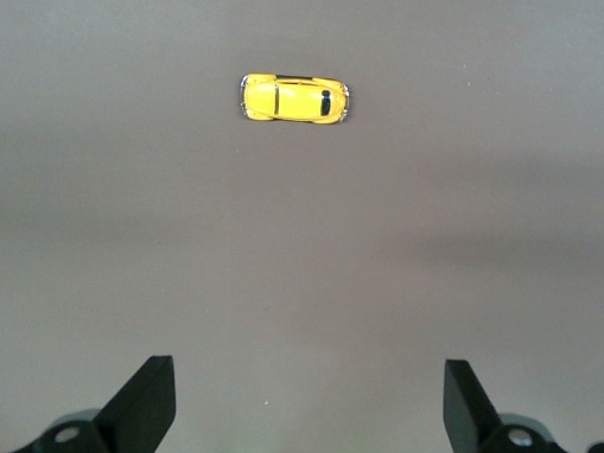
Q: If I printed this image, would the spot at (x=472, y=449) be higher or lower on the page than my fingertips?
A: lower
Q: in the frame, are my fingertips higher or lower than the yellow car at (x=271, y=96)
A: lower
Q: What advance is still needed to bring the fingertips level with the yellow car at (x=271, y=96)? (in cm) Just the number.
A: 31.6
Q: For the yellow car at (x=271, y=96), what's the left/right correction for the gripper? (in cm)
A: 5.9 left
